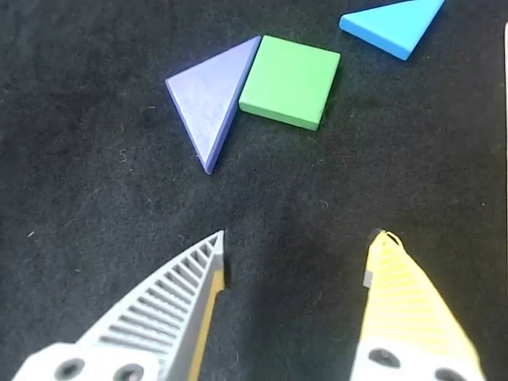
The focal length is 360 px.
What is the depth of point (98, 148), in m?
0.17
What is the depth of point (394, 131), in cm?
16.2
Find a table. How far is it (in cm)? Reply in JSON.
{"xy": [79, 238], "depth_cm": 16.4}
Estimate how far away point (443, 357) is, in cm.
7.7
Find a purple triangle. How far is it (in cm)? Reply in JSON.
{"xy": [205, 98], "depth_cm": 16.5}
